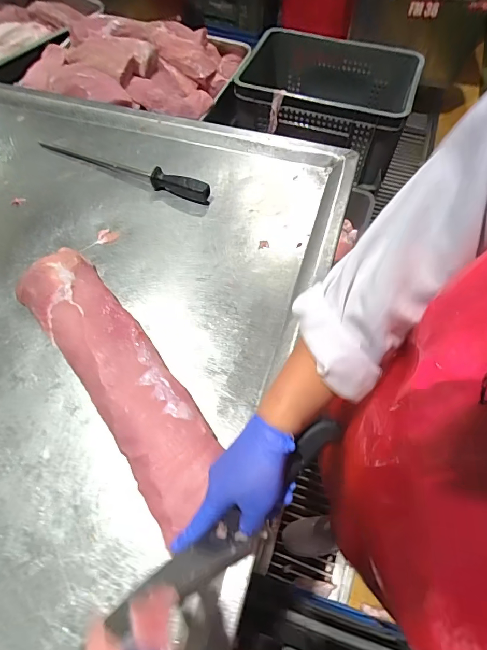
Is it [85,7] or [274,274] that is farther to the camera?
[85,7]

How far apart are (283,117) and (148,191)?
0.60 m

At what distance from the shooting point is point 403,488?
0.29 metres

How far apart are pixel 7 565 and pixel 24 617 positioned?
0.06 metres

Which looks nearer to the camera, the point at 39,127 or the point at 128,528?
the point at 128,528

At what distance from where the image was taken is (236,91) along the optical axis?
3.568 ft

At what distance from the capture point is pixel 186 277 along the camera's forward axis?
2.147 feet

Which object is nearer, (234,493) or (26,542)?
(234,493)

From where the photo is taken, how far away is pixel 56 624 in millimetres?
438

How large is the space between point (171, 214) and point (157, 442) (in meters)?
0.44

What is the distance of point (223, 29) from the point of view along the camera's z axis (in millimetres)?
2140

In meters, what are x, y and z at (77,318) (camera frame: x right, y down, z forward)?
(-0.254, -0.010, 0.572)

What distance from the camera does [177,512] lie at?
1.438 ft

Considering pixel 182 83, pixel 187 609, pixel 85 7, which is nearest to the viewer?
pixel 187 609

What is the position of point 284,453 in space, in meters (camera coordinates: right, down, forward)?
(0.038, 0.119, 0.347)

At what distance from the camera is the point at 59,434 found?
1.763 feet

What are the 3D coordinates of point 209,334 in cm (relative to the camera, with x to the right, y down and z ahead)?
(-5.5, 1.5, 60.2)

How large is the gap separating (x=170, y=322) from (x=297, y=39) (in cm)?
114.1

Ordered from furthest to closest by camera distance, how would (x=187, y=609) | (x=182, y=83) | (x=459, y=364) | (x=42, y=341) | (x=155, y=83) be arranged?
1. (x=182, y=83)
2. (x=155, y=83)
3. (x=42, y=341)
4. (x=187, y=609)
5. (x=459, y=364)

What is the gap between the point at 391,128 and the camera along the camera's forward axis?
1044 mm

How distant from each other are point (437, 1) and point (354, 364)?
230.6 centimetres

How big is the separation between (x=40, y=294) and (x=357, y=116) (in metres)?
0.96

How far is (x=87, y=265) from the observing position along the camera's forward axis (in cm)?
64.1
